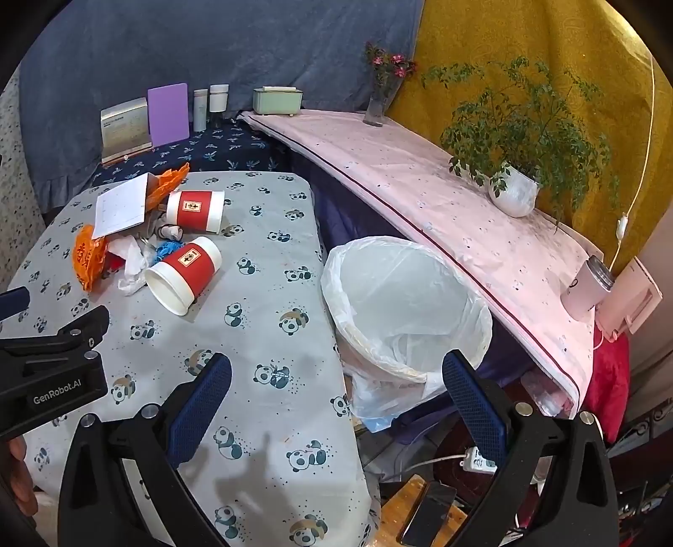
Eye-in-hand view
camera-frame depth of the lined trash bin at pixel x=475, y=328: 348 millimeters.
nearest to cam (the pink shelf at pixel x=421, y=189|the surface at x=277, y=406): The surface at x=277, y=406.
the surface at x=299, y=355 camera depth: 266 millimeters.
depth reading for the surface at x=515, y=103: 591 millimeters.
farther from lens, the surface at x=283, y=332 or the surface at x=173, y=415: The surface at x=283, y=332.
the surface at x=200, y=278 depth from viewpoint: 271 millimeters.
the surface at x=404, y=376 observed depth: 261 millimeters.
